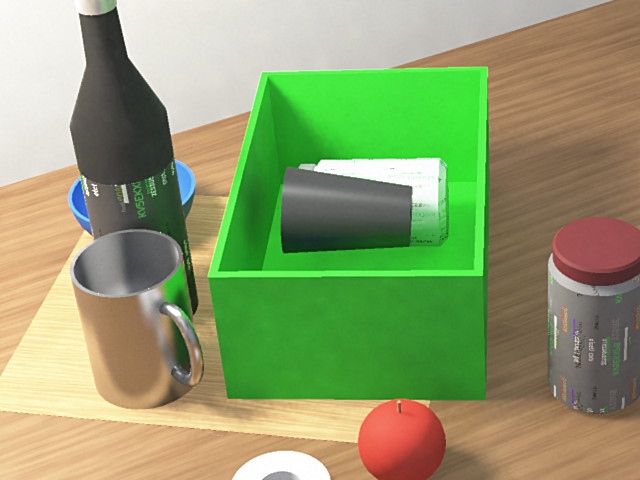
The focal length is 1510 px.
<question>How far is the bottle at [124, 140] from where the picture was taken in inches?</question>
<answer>around 44.8in</answer>
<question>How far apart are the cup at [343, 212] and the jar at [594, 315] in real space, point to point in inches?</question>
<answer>around 9.3in</answer>
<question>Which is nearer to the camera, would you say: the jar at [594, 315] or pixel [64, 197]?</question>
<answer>the jar at [594, 315]</answer>
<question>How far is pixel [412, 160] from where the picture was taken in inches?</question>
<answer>around 50.6in</answer>
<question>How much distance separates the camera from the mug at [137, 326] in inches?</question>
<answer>around 44.3in</answer>
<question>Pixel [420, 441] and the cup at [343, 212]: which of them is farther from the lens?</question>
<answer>the cup at [343, 212]</answer>
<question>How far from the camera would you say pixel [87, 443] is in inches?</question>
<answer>around 45.1in</answer>
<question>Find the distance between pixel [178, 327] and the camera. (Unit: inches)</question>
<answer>around 43.8in</answer>
